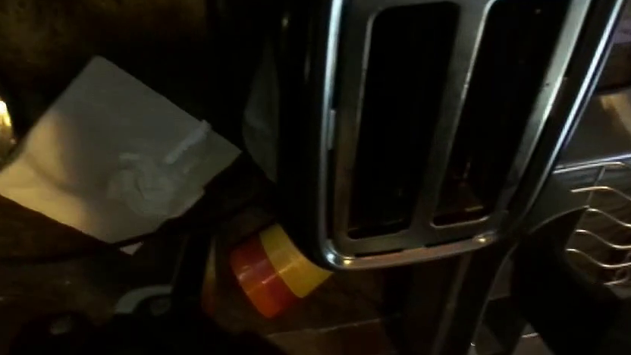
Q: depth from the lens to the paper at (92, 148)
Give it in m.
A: about 0.43 m
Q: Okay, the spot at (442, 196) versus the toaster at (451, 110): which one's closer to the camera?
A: the toaster at (451, 110)
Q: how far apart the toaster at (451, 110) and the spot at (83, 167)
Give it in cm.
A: about 31 cm
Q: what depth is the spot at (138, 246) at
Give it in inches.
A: about 20 in
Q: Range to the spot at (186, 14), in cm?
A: about 38 cm
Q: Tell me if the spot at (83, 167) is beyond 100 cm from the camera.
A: no
